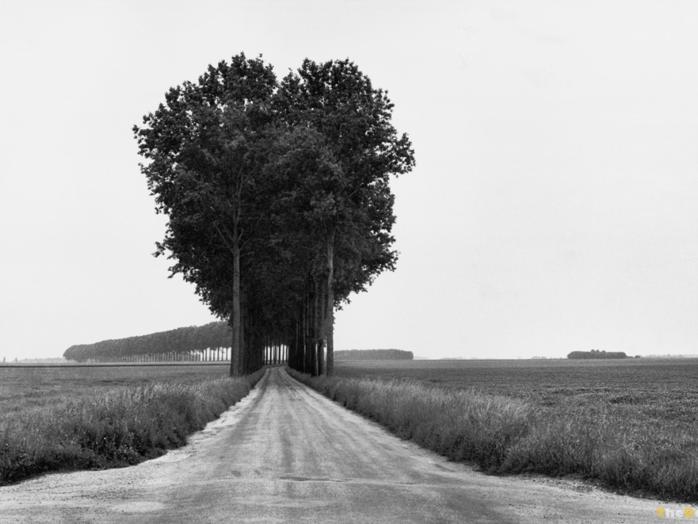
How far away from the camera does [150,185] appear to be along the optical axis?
38.3 m

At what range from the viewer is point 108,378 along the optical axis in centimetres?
6591

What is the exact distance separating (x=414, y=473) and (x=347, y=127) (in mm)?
29364

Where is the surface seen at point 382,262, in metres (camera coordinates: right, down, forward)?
(2.18, 0.05, 44.39)

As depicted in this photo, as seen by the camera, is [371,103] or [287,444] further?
[371,103]

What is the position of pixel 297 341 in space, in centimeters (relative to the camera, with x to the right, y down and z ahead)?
(-547, 841, 7230)

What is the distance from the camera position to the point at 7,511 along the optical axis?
353 inches

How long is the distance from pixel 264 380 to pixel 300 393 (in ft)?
68.6

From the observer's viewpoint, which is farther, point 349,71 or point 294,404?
point 349,71

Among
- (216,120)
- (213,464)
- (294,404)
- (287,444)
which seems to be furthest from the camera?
(216,120)

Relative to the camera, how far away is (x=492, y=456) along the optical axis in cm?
1360

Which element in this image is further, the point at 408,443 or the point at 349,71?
the point at 349,71

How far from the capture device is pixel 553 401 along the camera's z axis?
31.4 metres

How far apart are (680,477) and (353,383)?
21329 mm

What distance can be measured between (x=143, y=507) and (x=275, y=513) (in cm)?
192

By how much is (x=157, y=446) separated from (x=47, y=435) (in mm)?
2599

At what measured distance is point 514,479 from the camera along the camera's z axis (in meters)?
12.1

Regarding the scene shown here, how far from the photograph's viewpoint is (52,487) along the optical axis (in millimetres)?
10939

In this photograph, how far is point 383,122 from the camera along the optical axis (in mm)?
39552

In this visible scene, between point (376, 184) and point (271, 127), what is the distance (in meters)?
7.16

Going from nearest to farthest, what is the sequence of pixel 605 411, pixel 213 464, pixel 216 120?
pixel 213 464 < pixel 605 411 < pixel 216 120

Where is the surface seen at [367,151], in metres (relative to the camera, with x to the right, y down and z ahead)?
(1.04, -6.29, 38.74)

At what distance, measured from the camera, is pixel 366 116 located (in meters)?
38.7
